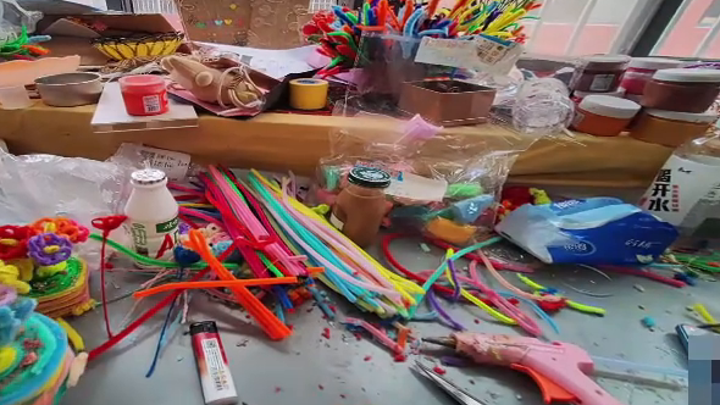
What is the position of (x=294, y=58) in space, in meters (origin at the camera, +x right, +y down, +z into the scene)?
(-0.141, -0.429, 0.819)

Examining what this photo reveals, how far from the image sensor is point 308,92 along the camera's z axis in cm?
57.1

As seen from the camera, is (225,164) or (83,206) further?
(225,164)

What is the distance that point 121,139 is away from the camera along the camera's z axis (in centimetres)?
51.9

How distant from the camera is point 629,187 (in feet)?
2.091

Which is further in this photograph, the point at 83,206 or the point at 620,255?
the point at 620,255

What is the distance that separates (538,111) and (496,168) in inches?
5.35

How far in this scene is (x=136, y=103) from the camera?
42.9 cm

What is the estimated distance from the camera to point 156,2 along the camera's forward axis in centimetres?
89.4

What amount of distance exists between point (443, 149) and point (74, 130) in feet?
1.786

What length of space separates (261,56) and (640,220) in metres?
0.739

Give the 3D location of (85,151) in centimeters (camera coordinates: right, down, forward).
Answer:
(-43.9, -10.6, 53.4)

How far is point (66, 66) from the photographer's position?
21.24 inches

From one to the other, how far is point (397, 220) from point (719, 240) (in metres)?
0.465

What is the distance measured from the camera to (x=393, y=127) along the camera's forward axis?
1.694ft

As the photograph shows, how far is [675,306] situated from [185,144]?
2.027 feet

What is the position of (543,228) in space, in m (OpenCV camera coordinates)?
(0.192, 0.034, 0.499)

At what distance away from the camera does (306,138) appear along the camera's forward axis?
1.671ft

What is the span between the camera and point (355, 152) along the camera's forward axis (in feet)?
1.771

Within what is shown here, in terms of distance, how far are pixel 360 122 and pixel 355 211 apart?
0.158 metres
